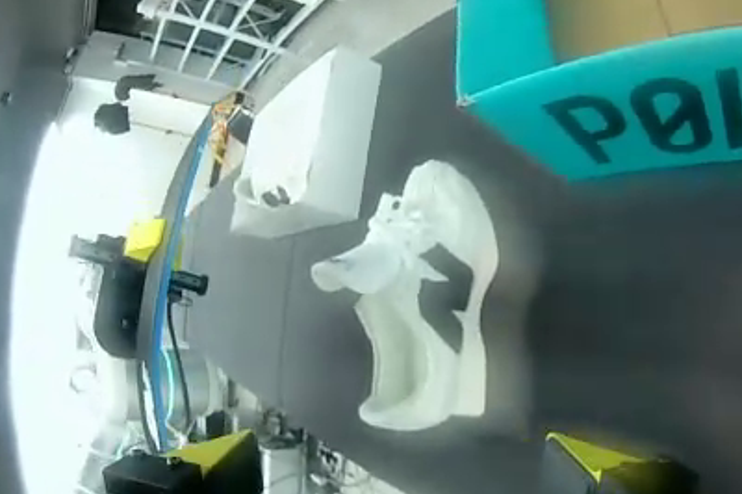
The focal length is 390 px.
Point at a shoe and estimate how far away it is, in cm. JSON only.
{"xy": [420, 294], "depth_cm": 36.1}
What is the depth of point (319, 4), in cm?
311.7
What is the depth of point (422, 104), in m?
0.514
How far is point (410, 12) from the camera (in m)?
1.968
